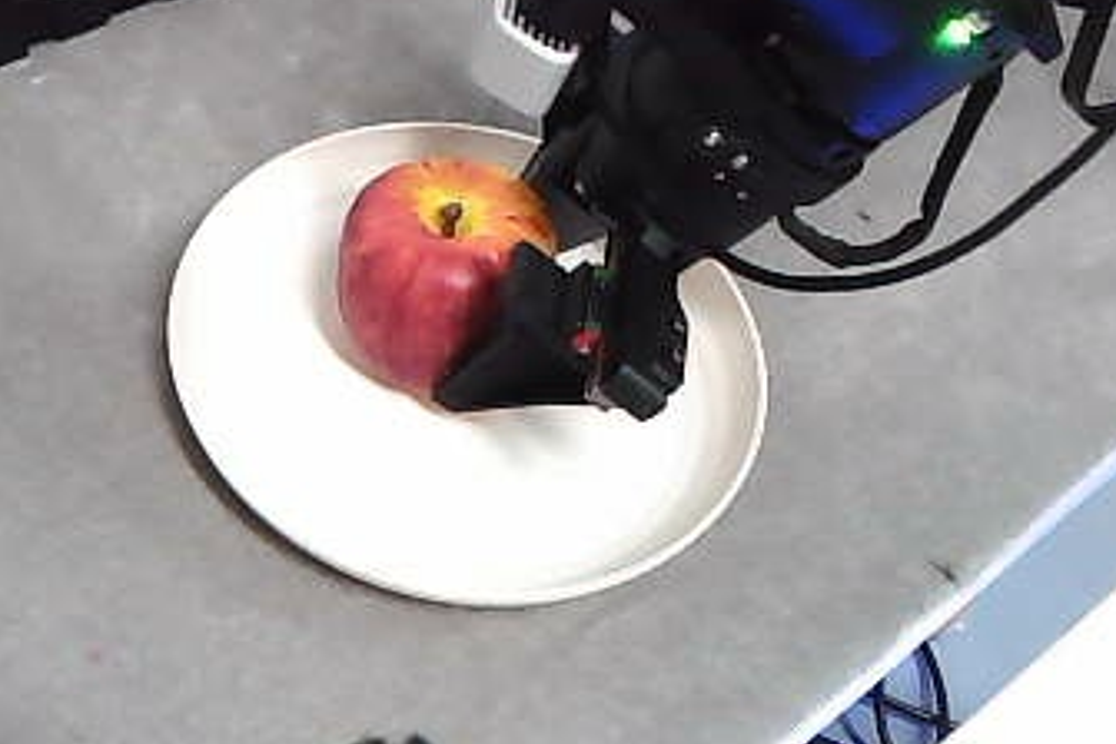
Checking: how far is the plate near (503,506) from my camera right now? (in centimetres)
Answer: 48.4 cm
Could you tell me the width of the apple? (in centimetres)
Answer: 7.4 cm
Compute the depth of the apple in camera coordinates. (in centimetres)
Answer: 47.4 cm
